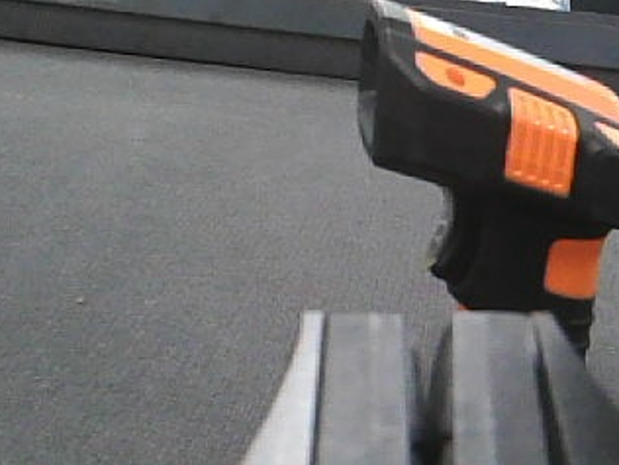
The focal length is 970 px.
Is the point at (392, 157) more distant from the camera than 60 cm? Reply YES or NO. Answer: NO
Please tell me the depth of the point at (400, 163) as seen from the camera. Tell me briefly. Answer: Around 26.3 cm.
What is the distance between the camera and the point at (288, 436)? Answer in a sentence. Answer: It's about 9.6 cm away.
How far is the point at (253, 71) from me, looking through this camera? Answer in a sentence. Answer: It's about 91.7 cm away.
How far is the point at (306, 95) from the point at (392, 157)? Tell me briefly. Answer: Around 60.7 cm.
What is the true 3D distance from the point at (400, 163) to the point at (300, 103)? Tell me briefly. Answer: Looks like 58.0 cm.
